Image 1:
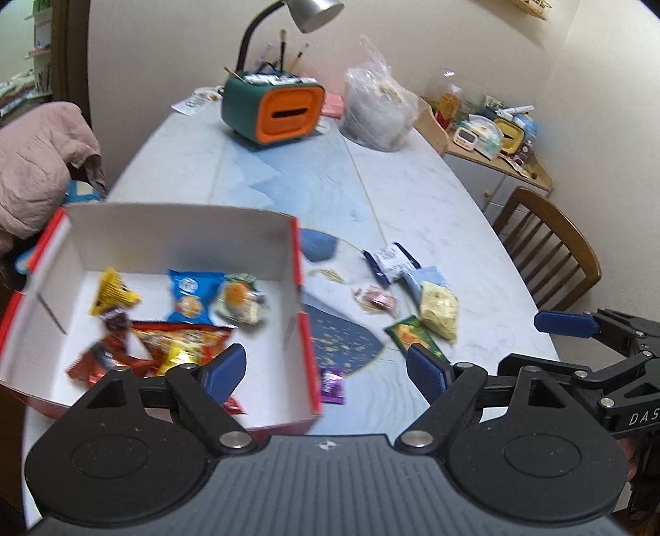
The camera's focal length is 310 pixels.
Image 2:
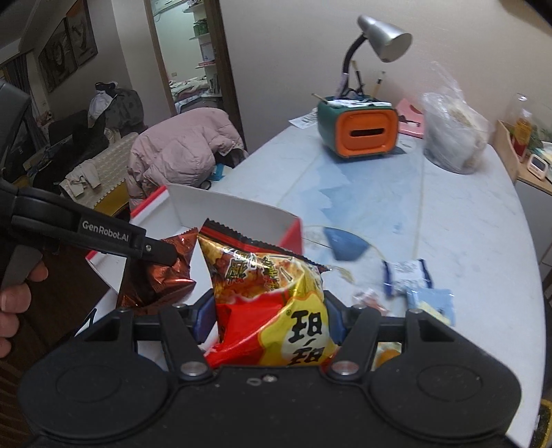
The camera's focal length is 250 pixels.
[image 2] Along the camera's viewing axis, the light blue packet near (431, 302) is 0.311m out.
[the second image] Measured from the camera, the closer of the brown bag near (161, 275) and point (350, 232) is the brown bag near (161, 275).
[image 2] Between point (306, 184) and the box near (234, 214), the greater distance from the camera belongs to point (306, 184).
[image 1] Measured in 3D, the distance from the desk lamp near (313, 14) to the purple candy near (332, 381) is 0.777m.
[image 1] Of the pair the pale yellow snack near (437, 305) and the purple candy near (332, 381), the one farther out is the pale yellow snack.
